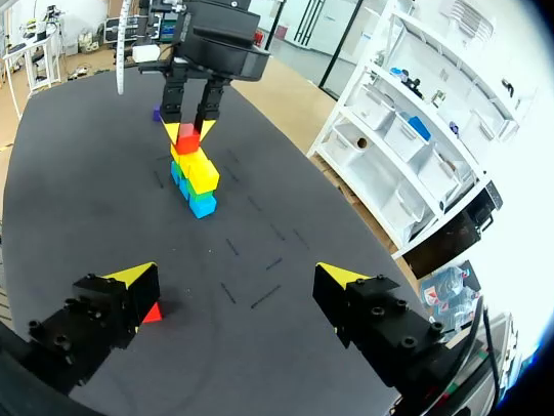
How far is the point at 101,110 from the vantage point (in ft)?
1.171

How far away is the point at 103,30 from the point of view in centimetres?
168.8

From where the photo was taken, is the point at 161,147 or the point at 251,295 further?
the point at 161,147

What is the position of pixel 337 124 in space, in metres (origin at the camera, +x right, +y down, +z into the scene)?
(0.506, -0.657, 1.612)

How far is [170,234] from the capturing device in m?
0.289

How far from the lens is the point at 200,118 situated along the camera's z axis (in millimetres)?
248

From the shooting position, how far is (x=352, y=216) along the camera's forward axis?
1.550 feet

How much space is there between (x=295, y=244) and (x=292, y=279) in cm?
6.4

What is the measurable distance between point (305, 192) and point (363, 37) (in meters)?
3.217

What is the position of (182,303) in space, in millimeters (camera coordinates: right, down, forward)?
(-117, 129, 244)

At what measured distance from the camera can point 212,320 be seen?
24.9 cm

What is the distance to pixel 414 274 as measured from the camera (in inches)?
62.21

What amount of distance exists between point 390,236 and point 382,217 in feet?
0.543

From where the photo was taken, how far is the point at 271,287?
31.0 cm

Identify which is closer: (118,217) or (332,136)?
(118,217)

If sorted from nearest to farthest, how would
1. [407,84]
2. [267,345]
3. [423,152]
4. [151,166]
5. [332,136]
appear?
[267,345], [151,166], [407,84], [423,152], [332,136]

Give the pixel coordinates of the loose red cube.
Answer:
[152, 314]

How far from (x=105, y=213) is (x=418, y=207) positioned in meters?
1.804
